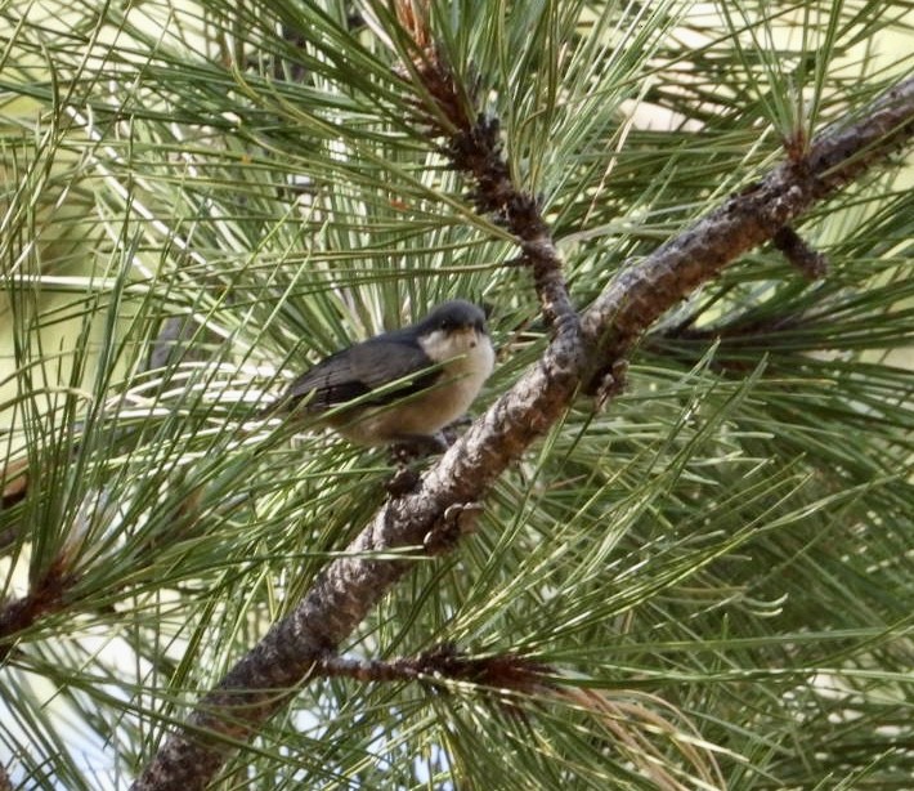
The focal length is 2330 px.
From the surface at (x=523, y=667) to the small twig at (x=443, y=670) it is 3 centimetres.
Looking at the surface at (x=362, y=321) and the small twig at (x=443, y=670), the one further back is the surface at (x=362, y=321).
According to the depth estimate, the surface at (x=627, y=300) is 73 centimetres from the camera.
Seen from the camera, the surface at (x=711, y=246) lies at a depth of 73 centimetres.
